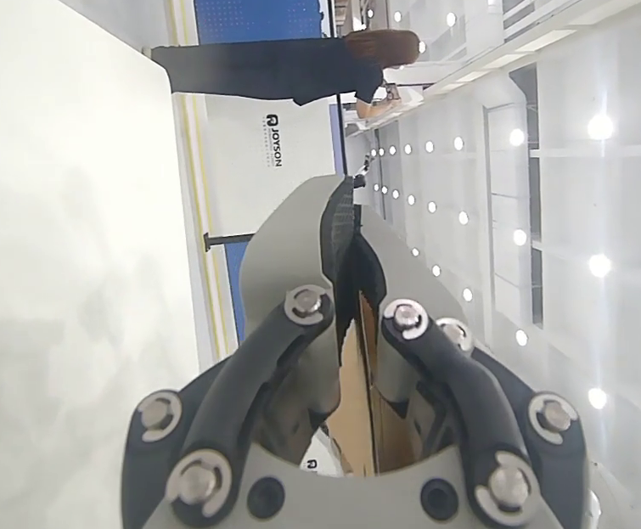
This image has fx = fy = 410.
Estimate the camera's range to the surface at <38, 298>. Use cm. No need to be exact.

around 33 cm

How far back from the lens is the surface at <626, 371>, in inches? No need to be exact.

around 181 in

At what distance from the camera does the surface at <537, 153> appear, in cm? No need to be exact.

around 510 cm

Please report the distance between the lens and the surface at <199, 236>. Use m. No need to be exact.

around 3.19 m

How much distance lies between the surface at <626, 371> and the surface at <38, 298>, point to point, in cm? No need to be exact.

around 586 cm

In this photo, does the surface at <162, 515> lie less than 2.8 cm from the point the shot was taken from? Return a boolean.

false

